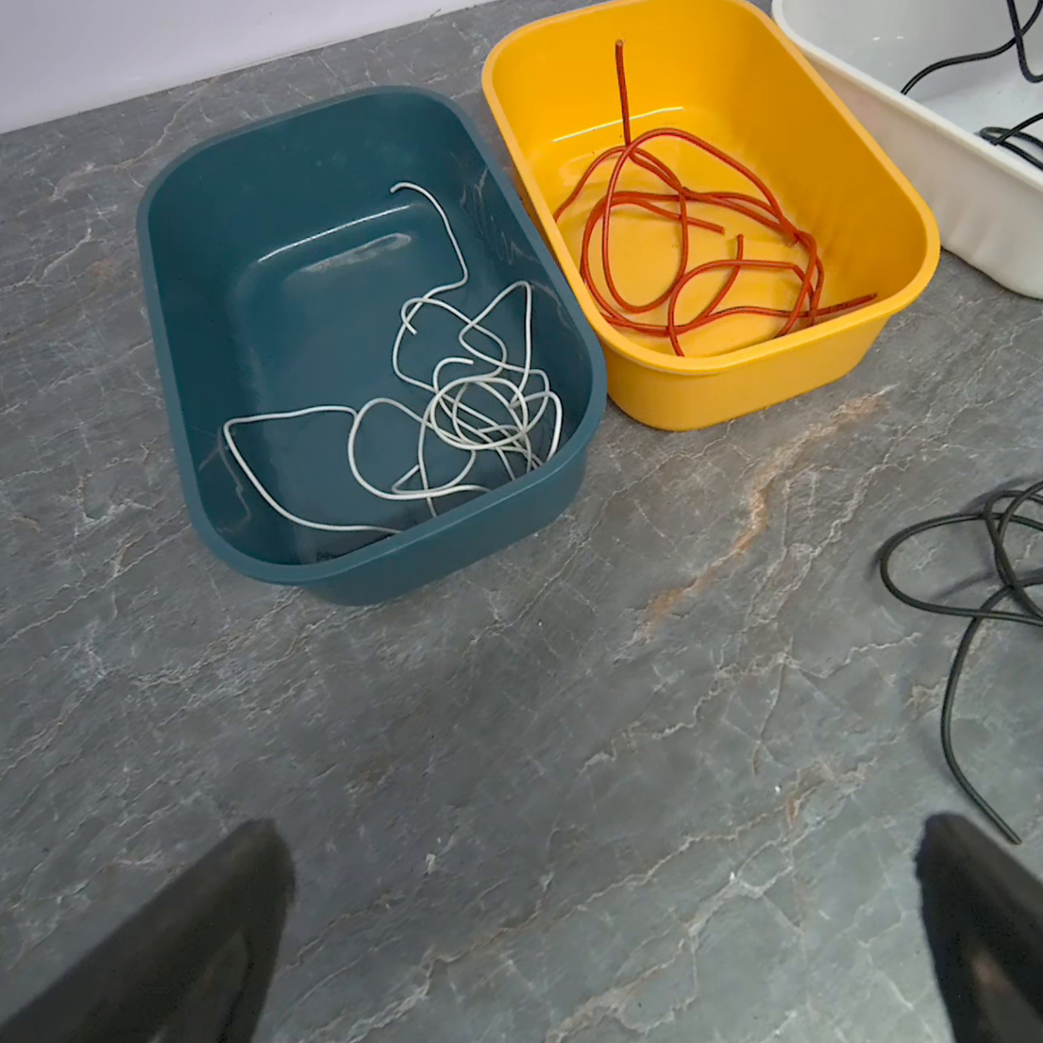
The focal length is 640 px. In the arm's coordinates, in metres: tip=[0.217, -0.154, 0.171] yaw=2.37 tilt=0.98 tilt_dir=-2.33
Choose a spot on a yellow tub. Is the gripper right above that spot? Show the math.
Yellow tub: pixel (731, 381)
Where the gripper would land: (589, 877)
Gap right in the picture ~ 0.062 m
Gap up in the picture ~ 0.170 m
Picture right, in the arm's axes = (cos(yaw), sin(yaw)) = (cos(2.37), sin(2.37)) = (-0.717, 0.697)
Picture up, in the arm's axes = (-sin(yaw), cos(yaw)) = (-0.697, -0.717)
Move = gap right * picture right + gap up * picture up = 0.062 * (-0.717, 0.697) + 0.170 * (-0.697, -0.717) = (-0.163, -0.079) m
New position = tip + move = (0.217, -0.154) + (-0.163, -0.079) = (0.054, -0.233) m
Distance to move = sqrt((-0.163)**2 + (-0.079)**2) = 0.181 m
Lined up (within 0.02 m)? 0.181 >= 0.02, so no
